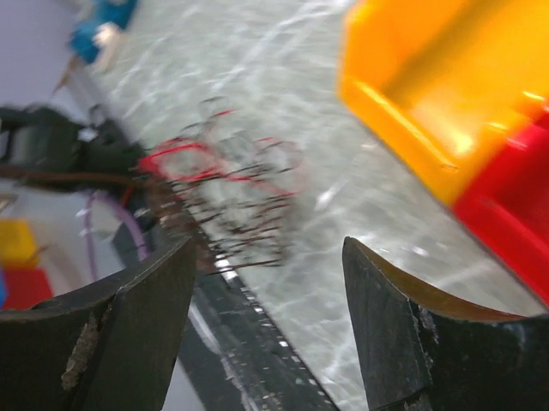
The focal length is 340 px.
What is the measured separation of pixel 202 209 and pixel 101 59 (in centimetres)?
32.9

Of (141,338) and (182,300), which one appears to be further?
(182,300)

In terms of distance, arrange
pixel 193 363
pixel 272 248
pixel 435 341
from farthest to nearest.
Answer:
pixel 193 363 > pixel 272 248 > pixel 435 341

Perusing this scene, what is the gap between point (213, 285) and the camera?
347 millimetres

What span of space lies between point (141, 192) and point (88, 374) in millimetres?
385

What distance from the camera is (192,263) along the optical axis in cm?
14.1

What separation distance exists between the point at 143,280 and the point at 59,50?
2.160 ft

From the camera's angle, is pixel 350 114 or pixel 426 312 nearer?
pixel 426 312

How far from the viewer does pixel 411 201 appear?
253mm

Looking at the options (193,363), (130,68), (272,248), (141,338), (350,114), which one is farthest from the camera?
(130,68)

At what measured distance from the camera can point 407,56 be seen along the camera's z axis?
0.843 ft

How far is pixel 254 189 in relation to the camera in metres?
0.336

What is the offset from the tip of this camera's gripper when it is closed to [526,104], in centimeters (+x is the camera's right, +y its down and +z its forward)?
(11.9, -6.5, 0.6)

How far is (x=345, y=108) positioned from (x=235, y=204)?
0.469 ft

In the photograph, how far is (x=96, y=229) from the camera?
0.474 m

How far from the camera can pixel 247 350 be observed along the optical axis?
1.027 ft

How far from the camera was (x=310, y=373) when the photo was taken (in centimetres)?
27.7

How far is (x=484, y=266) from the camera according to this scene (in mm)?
221

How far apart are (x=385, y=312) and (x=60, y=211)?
60.1 cm

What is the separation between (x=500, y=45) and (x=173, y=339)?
0.273 m

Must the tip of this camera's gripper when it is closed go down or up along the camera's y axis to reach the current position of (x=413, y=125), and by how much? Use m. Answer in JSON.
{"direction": "up", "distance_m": 0.069}

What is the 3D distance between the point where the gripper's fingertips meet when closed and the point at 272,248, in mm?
168

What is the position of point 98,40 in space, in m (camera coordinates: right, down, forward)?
(-0.278, -0.249, 0.508)

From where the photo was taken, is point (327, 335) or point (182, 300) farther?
point (327, 335)

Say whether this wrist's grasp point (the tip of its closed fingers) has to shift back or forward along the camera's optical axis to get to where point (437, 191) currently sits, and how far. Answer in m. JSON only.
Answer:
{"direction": "forward", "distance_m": 0.062}

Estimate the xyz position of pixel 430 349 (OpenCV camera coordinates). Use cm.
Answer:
(2.8, 2.7, 6.2)

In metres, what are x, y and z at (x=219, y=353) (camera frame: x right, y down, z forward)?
(-0.060, 0.146, 0.327)
